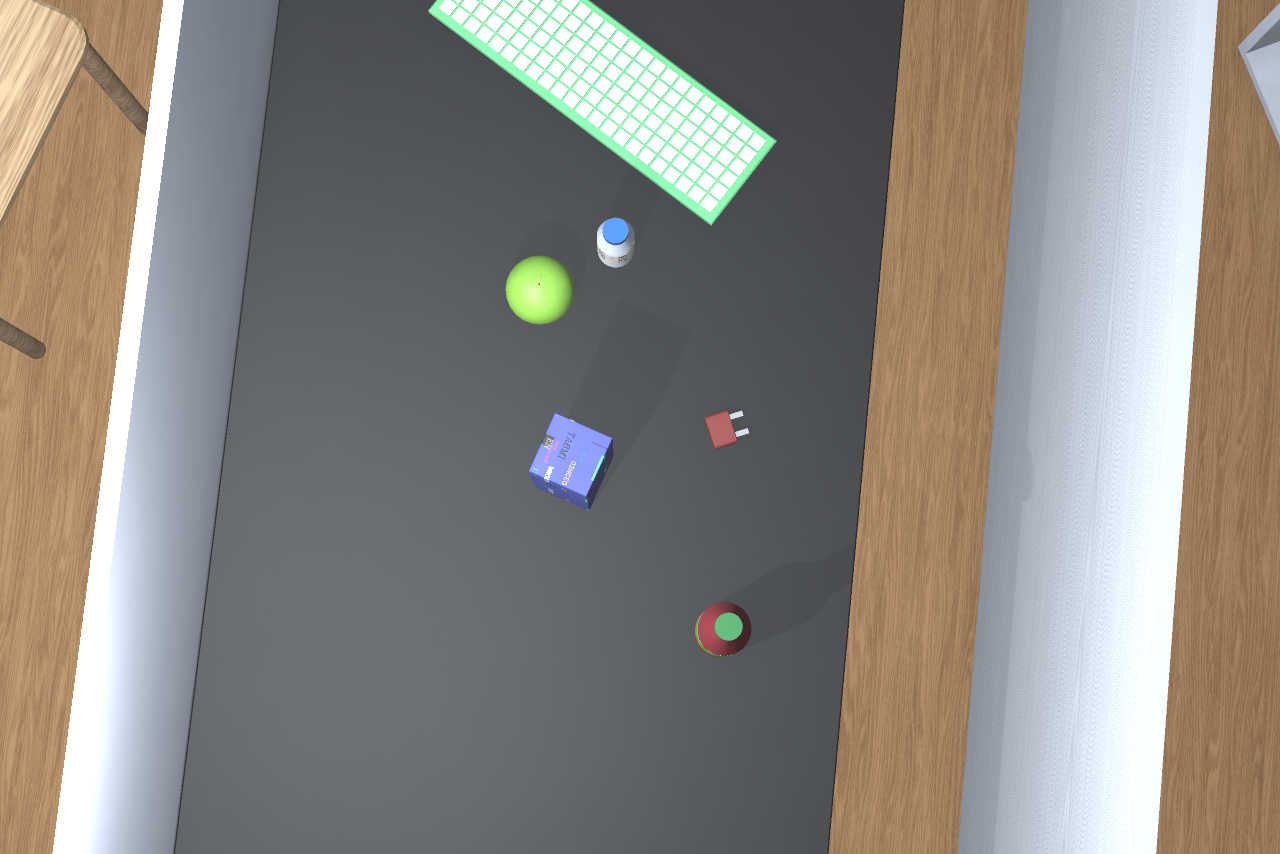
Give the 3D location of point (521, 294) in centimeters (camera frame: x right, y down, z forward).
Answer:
(-13.9, -15.5, 259.1)

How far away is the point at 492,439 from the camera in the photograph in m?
2.641

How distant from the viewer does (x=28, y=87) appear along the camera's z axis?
2.913 m

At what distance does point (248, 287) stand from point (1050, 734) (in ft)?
3.615

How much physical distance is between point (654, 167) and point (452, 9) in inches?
12.35

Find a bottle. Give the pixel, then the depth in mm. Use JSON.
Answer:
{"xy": [722, 629], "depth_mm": 2387}

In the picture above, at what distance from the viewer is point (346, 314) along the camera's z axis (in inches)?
104.64

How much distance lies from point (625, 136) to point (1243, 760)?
138.5cm

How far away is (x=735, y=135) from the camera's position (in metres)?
2.673

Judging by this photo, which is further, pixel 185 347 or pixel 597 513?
pixel 597 513

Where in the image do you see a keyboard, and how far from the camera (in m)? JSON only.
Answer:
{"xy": [618, 93], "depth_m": 2.675}

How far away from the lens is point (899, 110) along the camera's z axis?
3.389 meters

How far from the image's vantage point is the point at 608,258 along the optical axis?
2.620 metres

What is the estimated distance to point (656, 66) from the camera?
8.789ft

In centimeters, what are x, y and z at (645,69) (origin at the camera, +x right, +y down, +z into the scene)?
(0.7, -43.4, 268.1)

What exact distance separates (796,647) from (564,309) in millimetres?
485

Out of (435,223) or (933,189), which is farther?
(933,189)

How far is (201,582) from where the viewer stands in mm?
2598

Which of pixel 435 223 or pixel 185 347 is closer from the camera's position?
pixel 185 347
